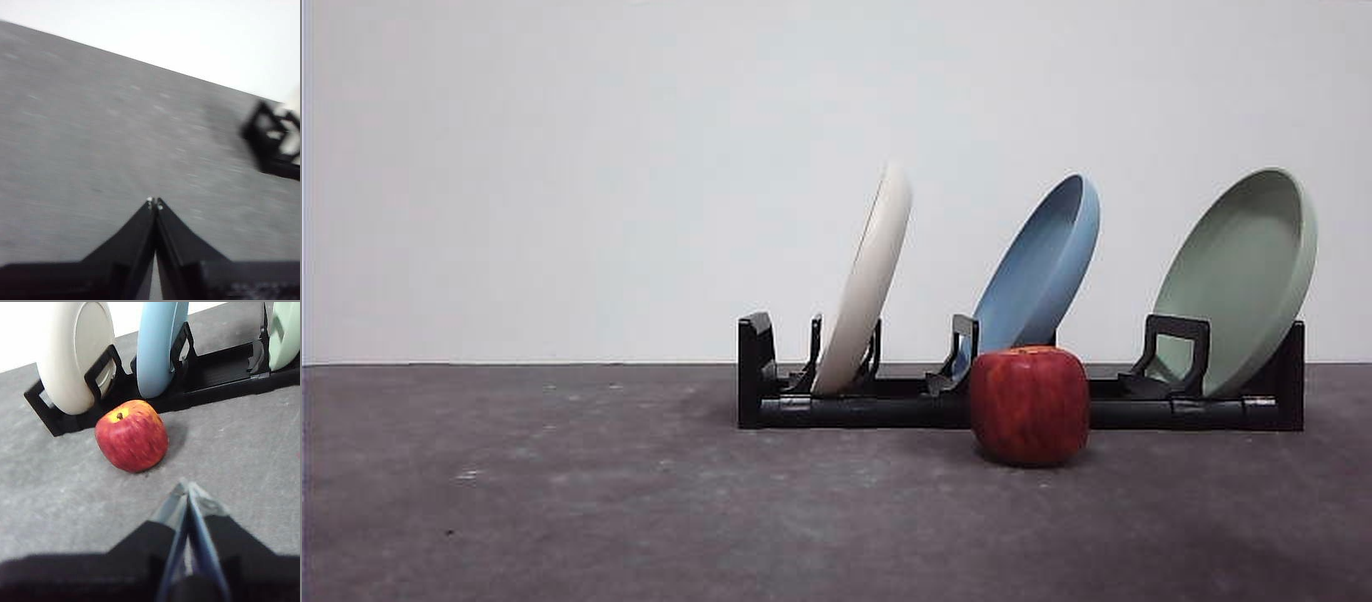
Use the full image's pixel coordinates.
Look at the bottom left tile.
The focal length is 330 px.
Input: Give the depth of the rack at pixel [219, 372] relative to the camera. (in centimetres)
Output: 47.0cm or so.
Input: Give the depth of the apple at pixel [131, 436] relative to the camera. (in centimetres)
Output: 32.3cm or so.
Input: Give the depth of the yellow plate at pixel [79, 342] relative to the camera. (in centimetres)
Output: 41.8cm or so.
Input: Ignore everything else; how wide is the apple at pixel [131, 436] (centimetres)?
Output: Close to 6.7cm.
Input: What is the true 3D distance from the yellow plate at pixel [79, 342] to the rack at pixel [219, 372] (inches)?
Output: Around 7.5in, point to point.
